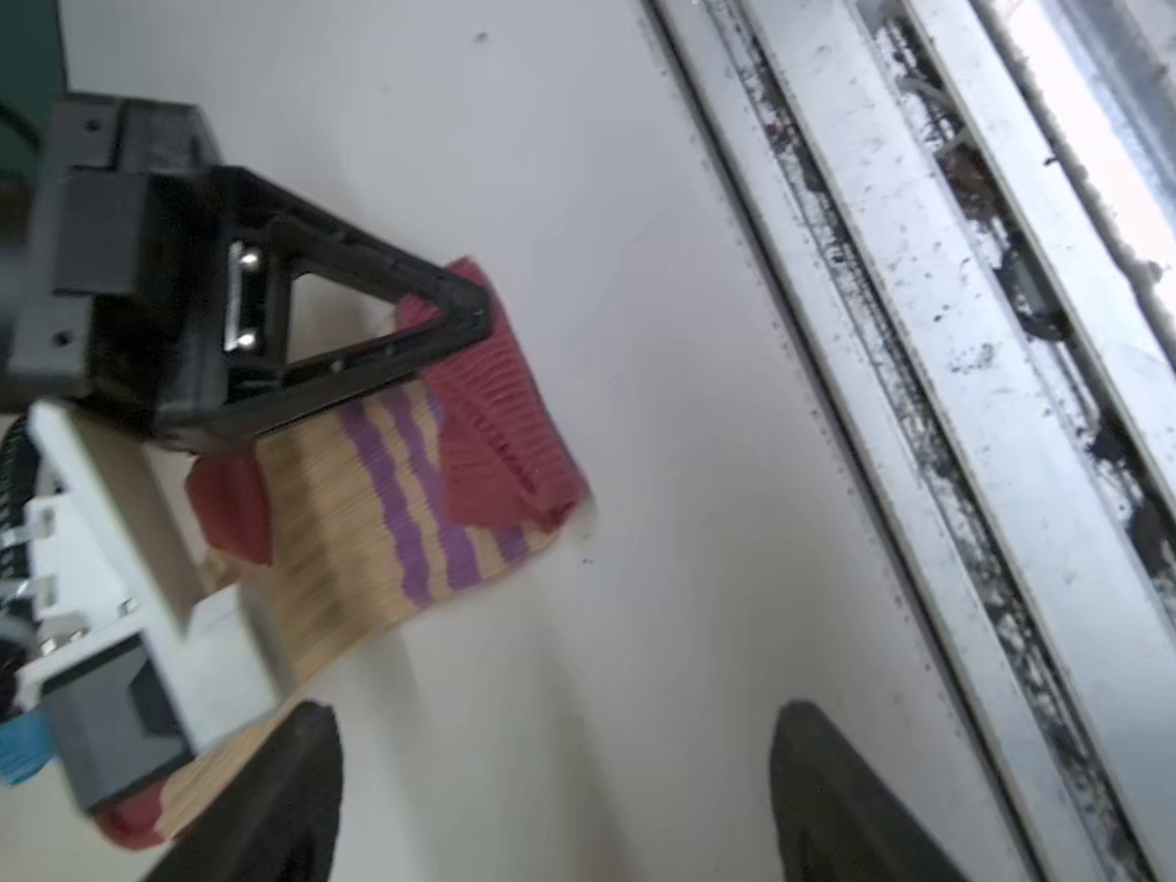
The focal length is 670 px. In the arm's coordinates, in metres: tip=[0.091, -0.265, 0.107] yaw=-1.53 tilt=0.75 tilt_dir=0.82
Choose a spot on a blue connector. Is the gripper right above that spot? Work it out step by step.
Blue connector: pixel (22, 750)
Spot straight below the gripper: (753, 581)
Offset right in the image ≈ -0.139 m
Offset up in the image ≈ -0.031 m
Image right, in the arm's axes = (cos(yaw), sin(yaw)) = (cos(-1.53), sin(-1.53)) = (0.041, -0.999)
Image up, in the arm's axes = (-sin(yaw), cos(yaw)) = (0.999, 0.041)
Move = offset right × image right + offset up × image up = -0.139 × (0.041, -0.999) + (-0.031) × (0.999, 0.041) = (-0.037, 0.138) m
Target = tip + move = (0.091, -0.265) + (-0.037, 0.138) = (0.054, -0.127) m
Distance to move = √((-0.037)² + 0.138²) = 0.143 m
Lined up (within 0.02 m)? 0.143 ≥ 0.02, so no
